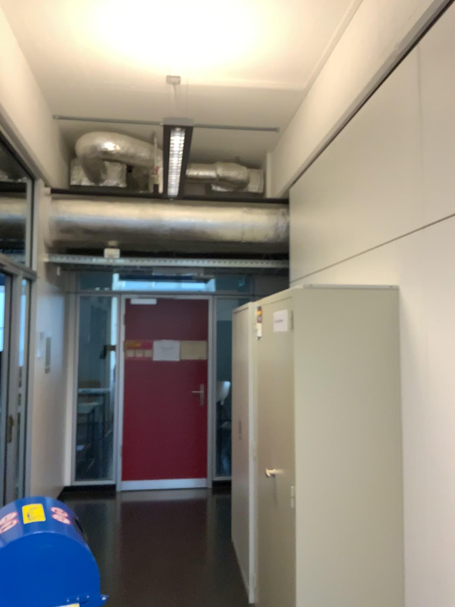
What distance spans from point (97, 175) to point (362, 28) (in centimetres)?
254

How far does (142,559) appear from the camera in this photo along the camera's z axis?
3770 millimetres

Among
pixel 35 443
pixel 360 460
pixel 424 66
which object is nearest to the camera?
pixel 424 66

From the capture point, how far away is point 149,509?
4.88 meters

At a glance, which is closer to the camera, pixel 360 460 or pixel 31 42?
pixel 360 460

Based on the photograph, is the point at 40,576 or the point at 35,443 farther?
the point at 35,443

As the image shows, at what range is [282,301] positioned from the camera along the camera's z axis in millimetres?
2729

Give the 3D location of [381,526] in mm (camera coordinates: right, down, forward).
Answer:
(699, 1034, 2303)

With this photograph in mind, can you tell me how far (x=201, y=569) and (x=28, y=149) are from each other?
3.20 m

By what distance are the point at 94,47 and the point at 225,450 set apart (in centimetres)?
349

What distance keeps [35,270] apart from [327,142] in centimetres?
233

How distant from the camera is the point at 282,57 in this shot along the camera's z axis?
3418mm

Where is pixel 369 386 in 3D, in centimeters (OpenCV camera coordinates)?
(66, 41, 234)

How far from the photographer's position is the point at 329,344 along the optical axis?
2.34 metres

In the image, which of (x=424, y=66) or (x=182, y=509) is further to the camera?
(x=182, y=509)

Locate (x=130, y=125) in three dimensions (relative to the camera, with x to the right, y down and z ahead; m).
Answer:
(-0.85, -1.51, 4.51)

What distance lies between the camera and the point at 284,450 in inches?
100

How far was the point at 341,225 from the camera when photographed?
3.18 meters

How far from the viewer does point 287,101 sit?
13.3 ft

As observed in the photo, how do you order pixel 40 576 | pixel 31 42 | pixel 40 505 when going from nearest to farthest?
pixel 40 576, pixel 40 505, pixel 31 42

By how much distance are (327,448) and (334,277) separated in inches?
49.2

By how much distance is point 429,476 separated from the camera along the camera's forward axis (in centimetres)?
207

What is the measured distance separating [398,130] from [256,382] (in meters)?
1.51
